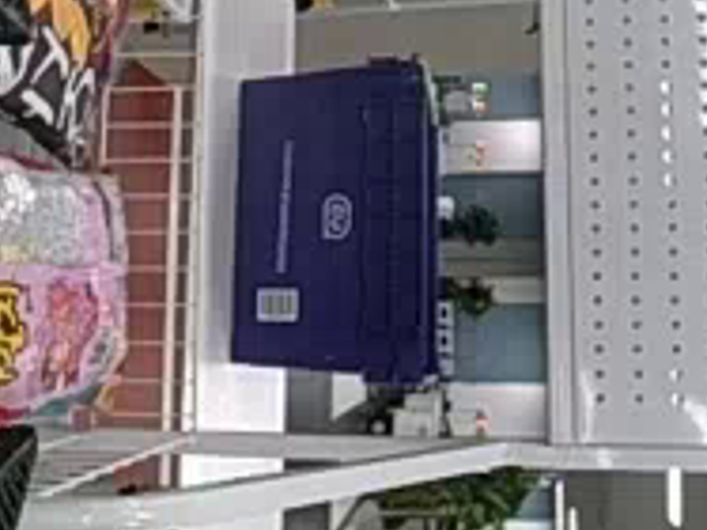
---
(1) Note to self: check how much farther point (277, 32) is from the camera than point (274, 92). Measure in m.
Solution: ~0.26 m
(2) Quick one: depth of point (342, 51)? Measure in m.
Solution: ~2.84 m
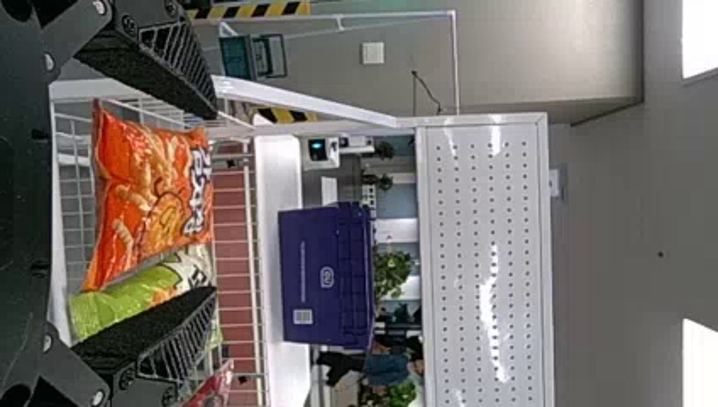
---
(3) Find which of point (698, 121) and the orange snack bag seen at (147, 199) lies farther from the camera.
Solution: point (698, 121)
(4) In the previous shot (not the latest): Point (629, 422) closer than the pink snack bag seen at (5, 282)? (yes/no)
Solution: no
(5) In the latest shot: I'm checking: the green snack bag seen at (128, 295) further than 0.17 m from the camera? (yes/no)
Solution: yes
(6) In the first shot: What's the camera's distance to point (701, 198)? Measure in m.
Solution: ~0.56 m
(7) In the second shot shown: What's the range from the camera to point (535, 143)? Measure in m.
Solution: ~0.58 m
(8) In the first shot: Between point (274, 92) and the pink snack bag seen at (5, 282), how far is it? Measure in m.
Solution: ~1.05 m
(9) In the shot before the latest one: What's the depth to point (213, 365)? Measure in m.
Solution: ~1.31 m
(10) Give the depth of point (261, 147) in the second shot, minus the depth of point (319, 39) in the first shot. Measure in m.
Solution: -1.59 m
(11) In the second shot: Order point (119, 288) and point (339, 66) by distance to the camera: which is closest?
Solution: point (119, 288)
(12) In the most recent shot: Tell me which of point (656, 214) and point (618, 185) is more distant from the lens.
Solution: point (618, 185)
